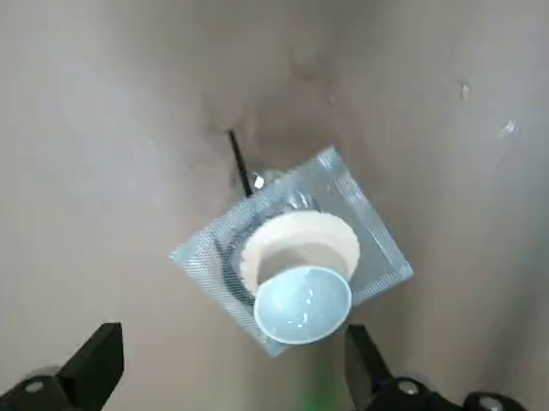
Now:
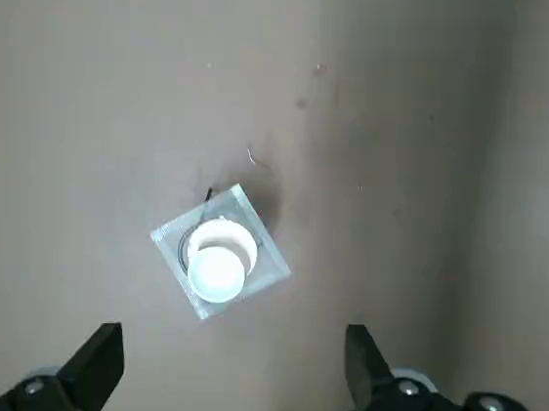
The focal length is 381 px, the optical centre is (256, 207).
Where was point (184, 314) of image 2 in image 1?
[213, 308]
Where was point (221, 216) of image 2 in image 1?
[293, 204]
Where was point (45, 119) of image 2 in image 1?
out of view
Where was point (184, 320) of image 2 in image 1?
[214, 314]
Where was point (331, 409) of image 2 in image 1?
[402, 366]
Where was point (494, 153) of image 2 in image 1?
out of view
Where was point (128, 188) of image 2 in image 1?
[90, 151]
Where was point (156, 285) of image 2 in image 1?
[168, 281]
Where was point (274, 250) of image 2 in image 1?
[388, 243]
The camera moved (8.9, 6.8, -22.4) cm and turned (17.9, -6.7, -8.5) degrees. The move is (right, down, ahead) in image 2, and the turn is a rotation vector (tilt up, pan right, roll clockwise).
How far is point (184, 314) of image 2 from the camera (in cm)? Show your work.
Match in image 1: (213, 308)
Lens distortion: small
With the camera's turn undone = (213, 308) rotated by (-17.9, 6.7, 8.5) degrees = (229, 444)
Disparity in y = 444 - 314 = 130 px
Pixels from centre = 444 - 207 = 237 px
Depth = (focal length × move down - pixels from centre × move ahead) / disparity = (381 × 6.8 - 237 × (-22.4)) / 130 = (2590.8 - (-5308.8)) / 130 = 7899.6 / 130 = 60.8 cm
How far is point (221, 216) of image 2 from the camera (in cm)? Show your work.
Match in image 1: (293, 204)
Lens distortion: small
With the camera's turn undone = (293, 204) rotated by (-17.9, 6.7, 8.5) degrees = (333, 337)
Disparity in y = 337 - 216 = 121 px
Pixels from centre = 337 - 207 = 130 px
Depth = (focal length × move down - pixels from centre × move ahead) / disparity = (381 × 6.8 - 130 × (-22.4)) / 121 = (2590.8 - (-2912)) / 121 = 5502.8 / 121 = 45.5 cm
